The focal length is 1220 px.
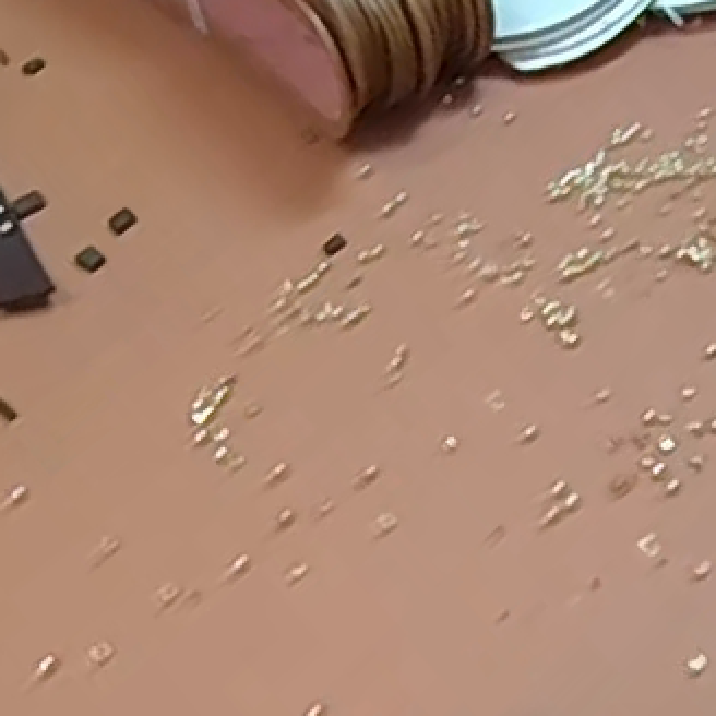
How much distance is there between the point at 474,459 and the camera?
1.145 ft

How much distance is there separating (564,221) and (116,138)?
170mm

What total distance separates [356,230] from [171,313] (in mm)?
69

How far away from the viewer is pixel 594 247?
1.326ft

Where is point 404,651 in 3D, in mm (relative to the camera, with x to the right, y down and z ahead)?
(12, 72, 309)

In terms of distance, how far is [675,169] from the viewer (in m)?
0.429

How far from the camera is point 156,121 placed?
0.464 meters

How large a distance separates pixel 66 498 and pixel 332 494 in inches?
2.88

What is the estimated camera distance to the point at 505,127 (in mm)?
451

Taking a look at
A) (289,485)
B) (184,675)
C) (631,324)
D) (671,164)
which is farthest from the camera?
(671,164)

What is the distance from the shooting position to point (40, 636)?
0.318 metres

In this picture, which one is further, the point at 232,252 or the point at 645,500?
the point at 232,252

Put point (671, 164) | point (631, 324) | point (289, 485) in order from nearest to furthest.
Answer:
1. point (289, 485)
2. point (631, 324)
3. point (671, 164)

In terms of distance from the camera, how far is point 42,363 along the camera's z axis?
381 mm

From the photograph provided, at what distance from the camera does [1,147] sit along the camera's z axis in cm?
45.2

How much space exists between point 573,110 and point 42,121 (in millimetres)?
201

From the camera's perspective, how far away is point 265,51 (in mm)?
452

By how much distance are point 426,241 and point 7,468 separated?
0.151 metres

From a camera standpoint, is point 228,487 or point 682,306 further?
point 682,306

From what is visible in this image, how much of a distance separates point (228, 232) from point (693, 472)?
0.177 metres

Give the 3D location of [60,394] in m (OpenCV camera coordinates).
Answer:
(-0.088, 0.010, 0.372)

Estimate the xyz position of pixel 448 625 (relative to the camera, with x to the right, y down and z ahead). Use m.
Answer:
(0.023, 0.067, 0.313)
